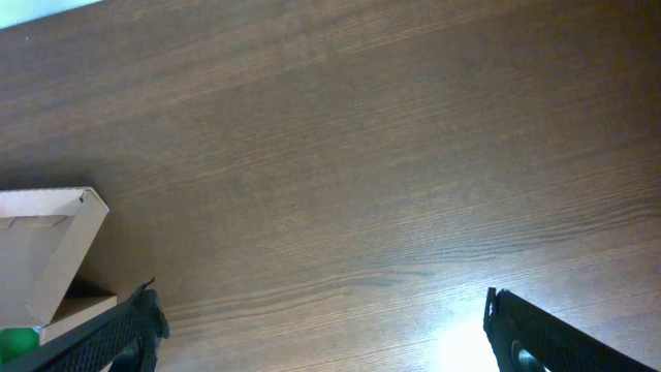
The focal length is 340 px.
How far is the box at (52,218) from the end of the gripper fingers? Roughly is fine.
44 cm.
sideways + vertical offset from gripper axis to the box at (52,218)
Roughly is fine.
Left: 33 cm, down: 13 cm.
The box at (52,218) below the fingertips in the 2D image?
No.
